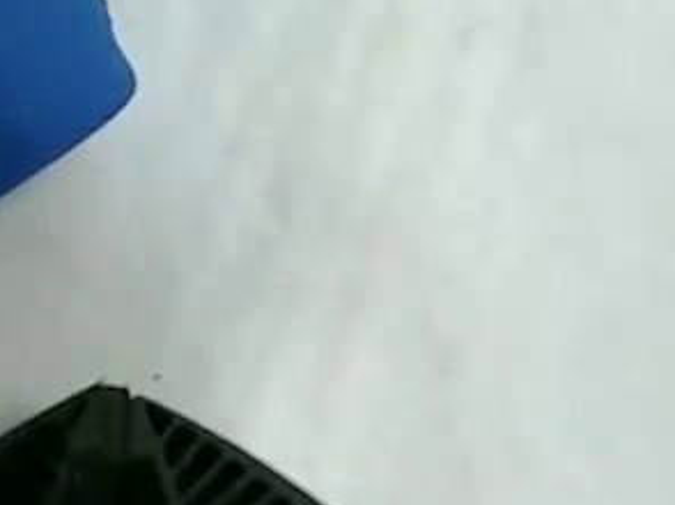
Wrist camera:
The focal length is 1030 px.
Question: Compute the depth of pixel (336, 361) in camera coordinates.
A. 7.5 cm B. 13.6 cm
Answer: B.

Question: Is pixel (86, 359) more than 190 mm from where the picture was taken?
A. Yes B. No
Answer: B.

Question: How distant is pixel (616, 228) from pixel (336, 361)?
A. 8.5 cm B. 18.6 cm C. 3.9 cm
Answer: C.

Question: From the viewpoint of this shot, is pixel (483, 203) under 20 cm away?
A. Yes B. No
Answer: A.

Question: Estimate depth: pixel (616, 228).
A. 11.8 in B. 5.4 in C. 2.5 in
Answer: B.

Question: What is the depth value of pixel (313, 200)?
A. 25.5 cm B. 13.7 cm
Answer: B.

